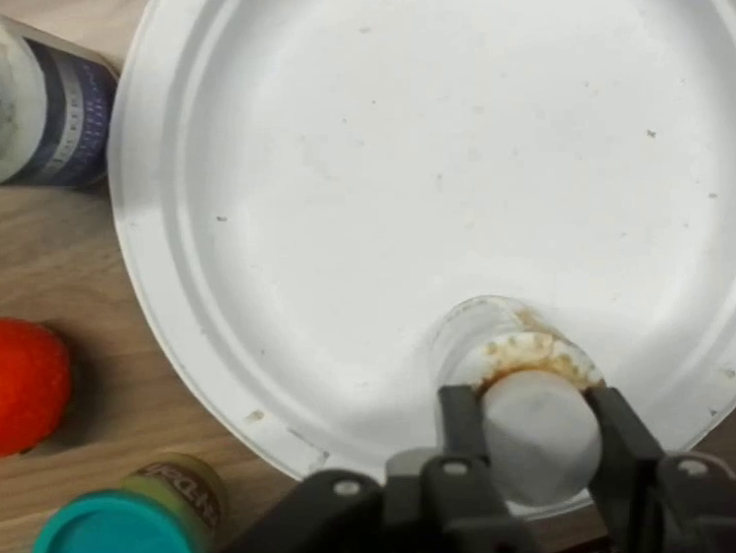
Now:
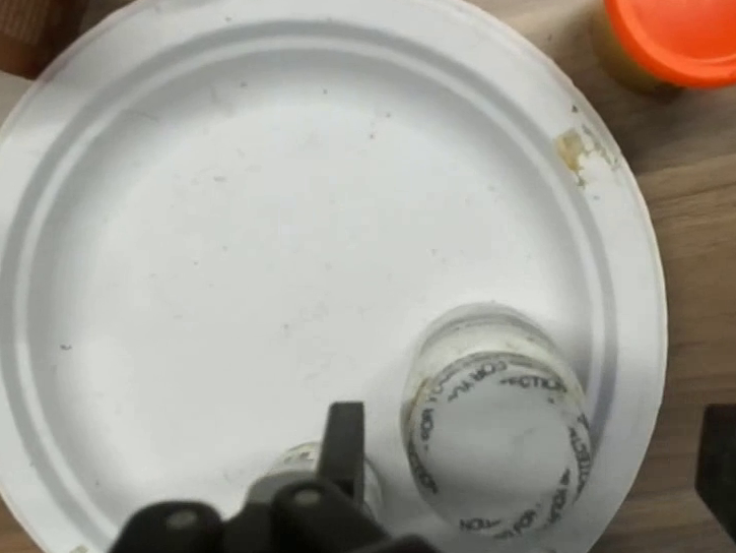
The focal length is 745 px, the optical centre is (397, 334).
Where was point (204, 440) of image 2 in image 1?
[361, 300]
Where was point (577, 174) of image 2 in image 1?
out of view
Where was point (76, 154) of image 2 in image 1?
[231, 5]
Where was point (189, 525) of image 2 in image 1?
on the gripper
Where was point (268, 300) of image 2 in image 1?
[420, 150]
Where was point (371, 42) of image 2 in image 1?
out of view
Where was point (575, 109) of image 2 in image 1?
out of view
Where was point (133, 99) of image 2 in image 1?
out of view
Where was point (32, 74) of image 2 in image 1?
out of view
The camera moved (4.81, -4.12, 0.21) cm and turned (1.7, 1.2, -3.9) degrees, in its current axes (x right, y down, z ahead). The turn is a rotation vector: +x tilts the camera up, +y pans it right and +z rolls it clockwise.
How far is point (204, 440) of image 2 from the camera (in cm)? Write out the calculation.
Match in image 1: (361, 300)
Lens distortion: small
Corrected for the turn = (361, 300) rotated by (-1.7, -1.2, 3.9) degrees = (347, 319)
Disparity in x = 347 - 204 = 143 px
Pixels from centre = 347 - 397 = -50 px
Depth = (focal length * move right - pixels from centre * move ahead) / disparity = (745 * 4.81 - (-50) * 0.21) / 143 = (3583.45 - (-10.5)) / 143 = 3593.95 / 143 = 25.1 cm
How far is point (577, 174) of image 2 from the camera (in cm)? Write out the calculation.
Match in image 1: out of view, so can't triangulate
Depth: about 21.1 cm
